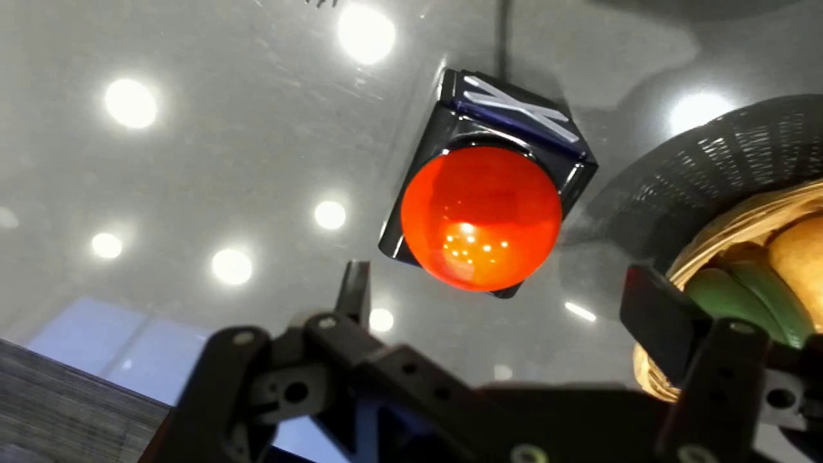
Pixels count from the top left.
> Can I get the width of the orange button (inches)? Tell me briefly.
Measured across, the orange button comes to 3.4 inches.
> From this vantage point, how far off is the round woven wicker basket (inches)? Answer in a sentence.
From where the picture was taken, the round woven wicker basket is about 10.7 inches away.
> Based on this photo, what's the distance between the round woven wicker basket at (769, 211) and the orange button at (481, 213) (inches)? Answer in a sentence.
Between the round woven wicker basket at (769, 211) and the orange button at (481, 213), the distance is 6.8 inches.
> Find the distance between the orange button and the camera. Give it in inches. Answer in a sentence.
Measured from the camera, the orange button is 9.5 inches away.
